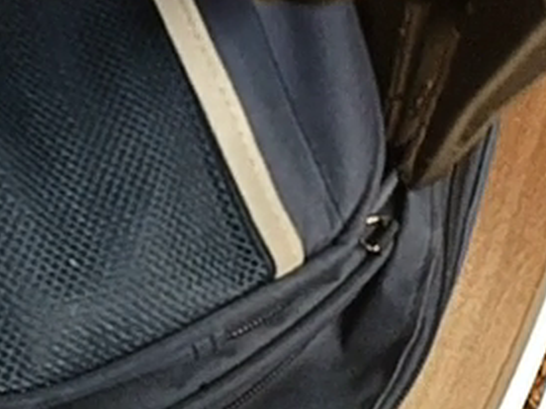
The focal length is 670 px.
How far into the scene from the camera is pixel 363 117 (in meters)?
0.172

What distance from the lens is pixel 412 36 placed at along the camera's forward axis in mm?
166

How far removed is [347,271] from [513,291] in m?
0.126

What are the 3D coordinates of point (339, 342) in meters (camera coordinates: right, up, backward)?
(0.019, -0.039, -0.185)

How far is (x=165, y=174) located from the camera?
0.146 m

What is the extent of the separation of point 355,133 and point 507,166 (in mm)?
143

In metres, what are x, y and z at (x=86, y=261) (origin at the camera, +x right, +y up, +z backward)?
(-0.038, -0.012, -0.134)

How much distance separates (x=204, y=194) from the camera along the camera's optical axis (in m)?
0.150

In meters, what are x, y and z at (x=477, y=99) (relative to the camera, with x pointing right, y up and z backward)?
(0.052, 0.026, -0.162)

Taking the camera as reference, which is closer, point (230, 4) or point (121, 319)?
point (121, 319)

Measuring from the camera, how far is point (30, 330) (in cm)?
12.5

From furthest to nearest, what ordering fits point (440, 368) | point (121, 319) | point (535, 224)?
point (535, 224) > point (440, 368) > point (121, 319)

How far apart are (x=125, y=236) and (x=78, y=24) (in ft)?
0.163

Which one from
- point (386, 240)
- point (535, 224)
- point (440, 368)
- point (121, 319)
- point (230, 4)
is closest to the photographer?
point (121, 319)

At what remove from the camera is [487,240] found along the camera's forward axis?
10.64 inches

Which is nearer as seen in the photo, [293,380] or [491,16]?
[491,16]

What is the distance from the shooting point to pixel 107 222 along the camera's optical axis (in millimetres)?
138

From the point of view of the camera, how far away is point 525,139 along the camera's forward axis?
0.294 m

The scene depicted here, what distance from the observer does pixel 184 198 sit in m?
0.148

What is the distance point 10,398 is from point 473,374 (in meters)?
0.185

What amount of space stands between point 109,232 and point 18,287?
2.3 cm

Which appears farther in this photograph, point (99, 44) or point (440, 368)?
point (440, 368)

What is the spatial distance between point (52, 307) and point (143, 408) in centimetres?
3.3
